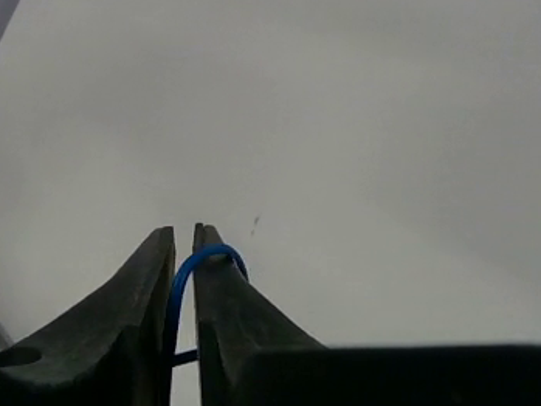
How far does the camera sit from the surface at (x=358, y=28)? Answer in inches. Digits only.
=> 14.6
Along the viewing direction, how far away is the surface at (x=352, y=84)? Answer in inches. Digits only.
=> 14.3
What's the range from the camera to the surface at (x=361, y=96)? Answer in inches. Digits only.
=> 14.1
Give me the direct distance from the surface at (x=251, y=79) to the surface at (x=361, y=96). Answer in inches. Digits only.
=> 3.4
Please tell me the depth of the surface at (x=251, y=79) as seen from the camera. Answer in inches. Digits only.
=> 16.1
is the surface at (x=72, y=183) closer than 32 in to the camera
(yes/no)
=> Yes
